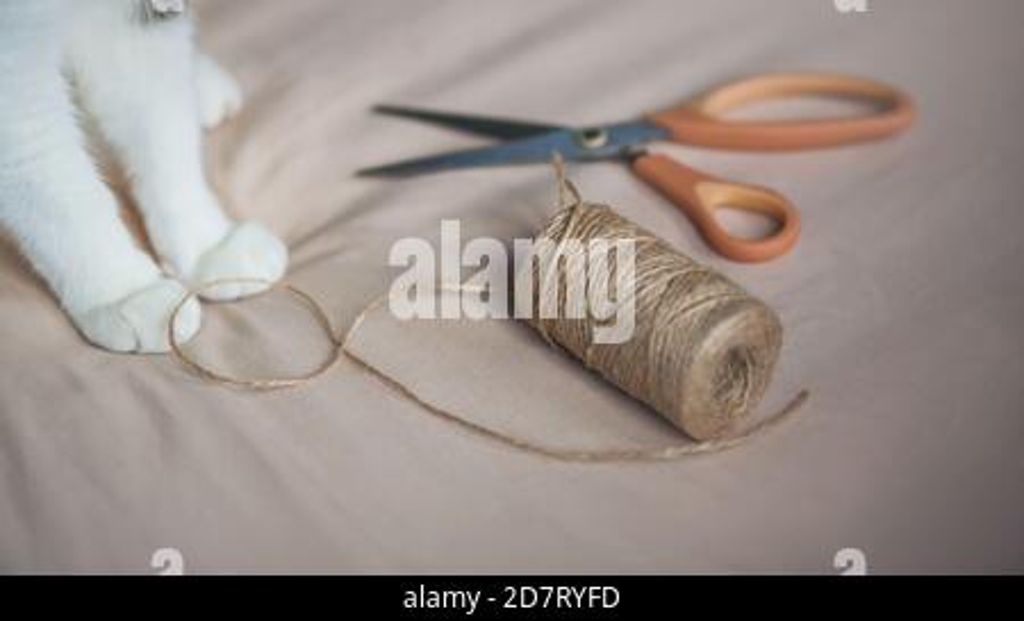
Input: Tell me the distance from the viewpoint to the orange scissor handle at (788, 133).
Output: 0.616 m
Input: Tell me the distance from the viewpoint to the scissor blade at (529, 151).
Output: 0.614 m
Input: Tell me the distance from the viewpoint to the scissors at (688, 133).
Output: 0.622 m
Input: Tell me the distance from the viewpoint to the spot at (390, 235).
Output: 0.607 m
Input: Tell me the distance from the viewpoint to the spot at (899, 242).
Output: 0.590 m
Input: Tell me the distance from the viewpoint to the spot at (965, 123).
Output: 0.640 m
